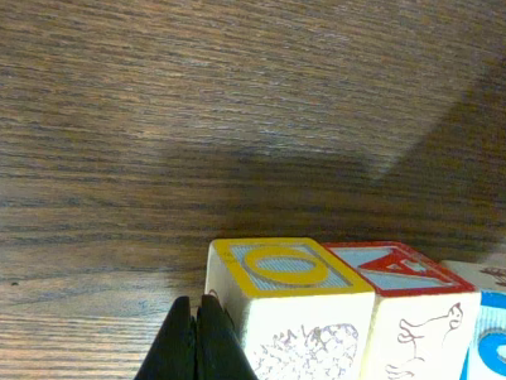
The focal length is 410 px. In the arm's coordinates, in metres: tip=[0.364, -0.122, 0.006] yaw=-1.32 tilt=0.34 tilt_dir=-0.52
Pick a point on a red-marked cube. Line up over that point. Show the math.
Red-marked cube: pixel (389, 275)
Going straight down, the gripper lands at: (183, 285)
Offset right in the image: about 0.045 m
Offset up in the image: about 0.008 m
Image right, in the arm's axes = (cos(yaw), sin(yaw)) = (cos(-1.32), sin(-1.32)) = (0.248, -0.969)
Image up, in the arm's axes = (-sin(yaw), cos(yaw)) = (0.969, 0.248)
Move = offset right * image right + offset up * image up = 0.045 * (0.248, -0.969) + 0.008 * (0.969, 0.248) = (0.019, -0.042) m
Target = tip + move = (0.364, -0.122) + (0.019, -0.042) = (0.383, -0.164) m
Length of the move = sqrt(0.019^2 + (-0.042)^2) = 0.046 m
Already lined up (within 0.02 m)? 0.046 >= 0.02, so no
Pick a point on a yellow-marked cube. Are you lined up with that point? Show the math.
Yellow-marked cube: pixel (282, 285)
Going straight down, the gripper lands at: (183, 285)
Offset right in the image: about 0.015 m
Offset up in the image: about 0.012 m
Image right, in the arm's axes = (cos(yaw), sin(yaw)) = (cos(-1.32), sin(-1.32)) = (0.248, -0.969)
Image up, in the arm's axes = (-sin(yaw), cos(yaw)) = (0.969, 0.248)
Move = offset right * image right + offset up * image up = 0.015 * (0.248, -0.969) + 0.012 * (0.969, 0.248) = (0.015, -0.012) m
Target = tip + move = (0.364, -0.122) + (0.015, -0.012) = (0.379, -0.134) m
Length of the move = sqrt(0.015^2 + (-0.012)^2) = 0.019 m
Lined up (within 0.02 m)? 0.019 < 0.02, so yes
